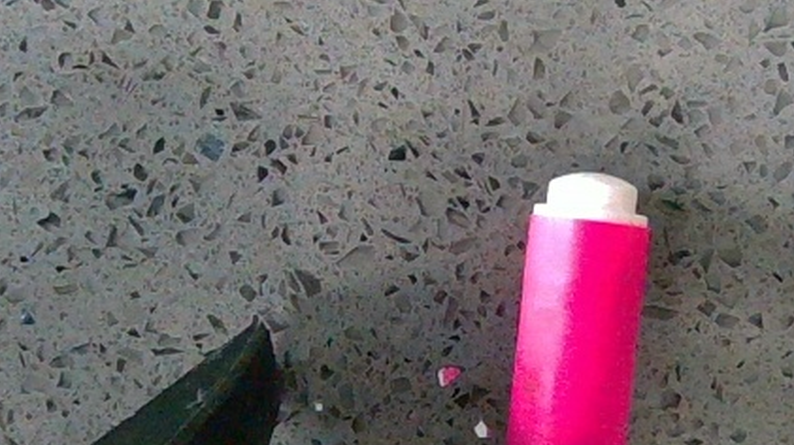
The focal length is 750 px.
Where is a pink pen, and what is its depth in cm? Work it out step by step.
Location: (570, 425)
Edges: (509, 398), (629, 410)
Size in pixels = √((629 - 509)² + (410 - 398)²) = 121 px
Actual size ≈ 1.5 cm
Distance = focal length × actual size / size in pixels = 750 × 1.5 / 121 = 9.3 cm
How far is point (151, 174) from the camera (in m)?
0.107
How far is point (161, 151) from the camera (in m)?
0.107
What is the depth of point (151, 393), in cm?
10.5
